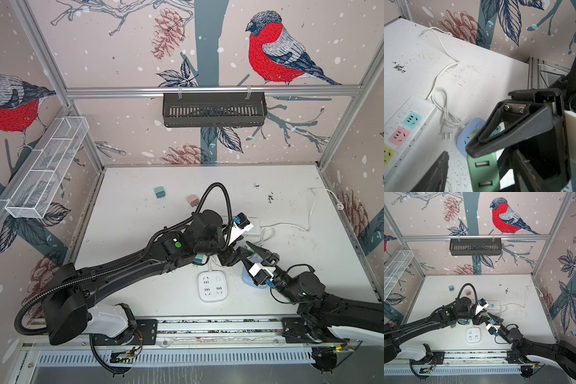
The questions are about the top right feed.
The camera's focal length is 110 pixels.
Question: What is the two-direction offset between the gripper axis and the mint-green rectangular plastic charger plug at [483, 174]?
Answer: right 0.1 inches, then down 0.5 inches

